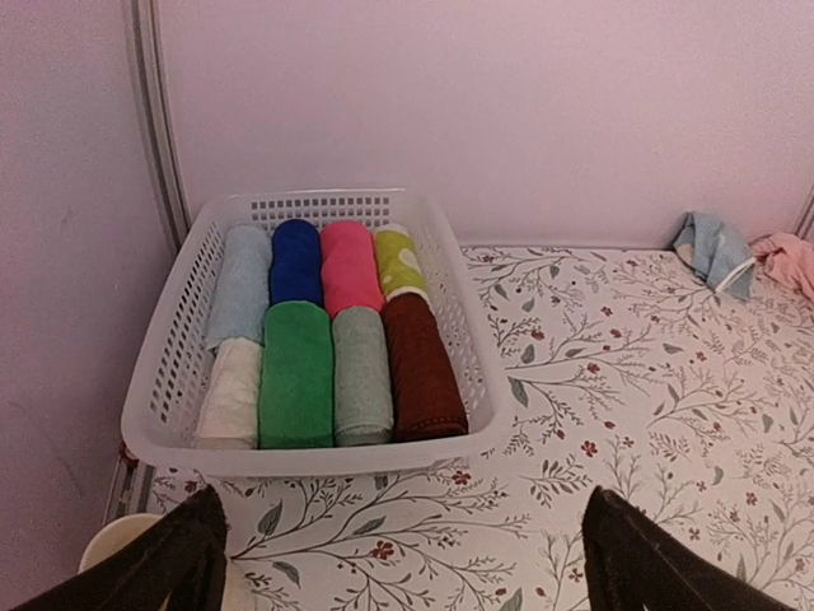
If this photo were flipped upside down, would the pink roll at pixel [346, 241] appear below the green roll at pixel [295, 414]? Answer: Yes
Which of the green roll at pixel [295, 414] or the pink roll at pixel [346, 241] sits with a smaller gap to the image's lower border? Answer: The green roll
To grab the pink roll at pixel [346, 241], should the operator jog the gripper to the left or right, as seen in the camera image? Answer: Left
